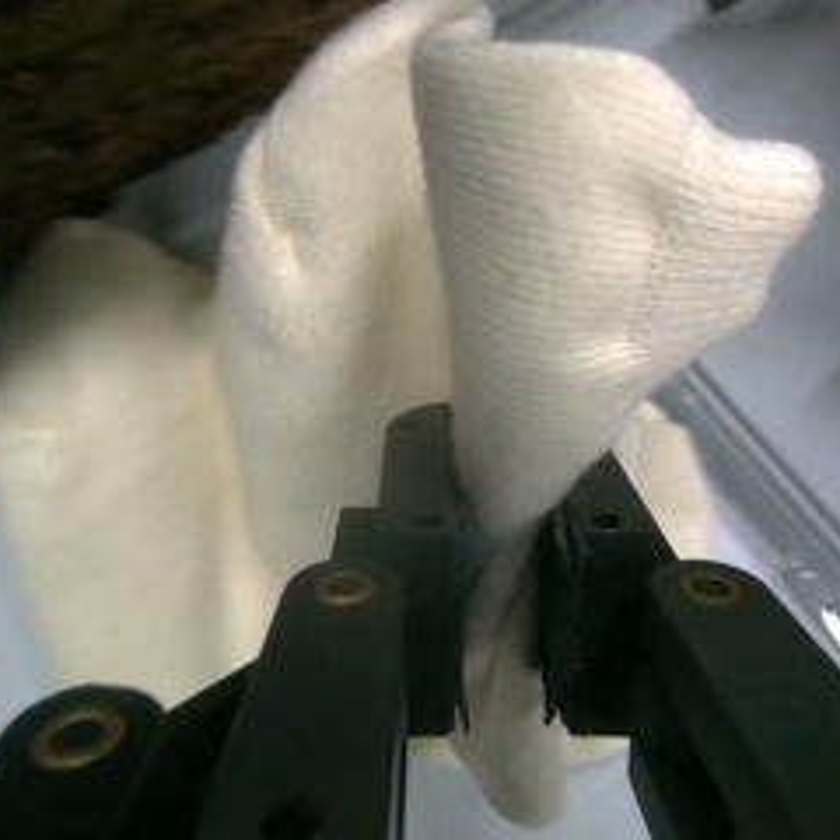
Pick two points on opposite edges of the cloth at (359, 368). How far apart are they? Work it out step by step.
Actual size: about 12.5 cm
Endpoints: (30, 262), (699, 478)
Apparent size = sqrt((699 - 30)^2 + (478 - 262)^2) = 703 px
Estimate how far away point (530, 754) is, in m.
0.09
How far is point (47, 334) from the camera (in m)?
0.12
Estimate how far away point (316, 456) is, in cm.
10.2
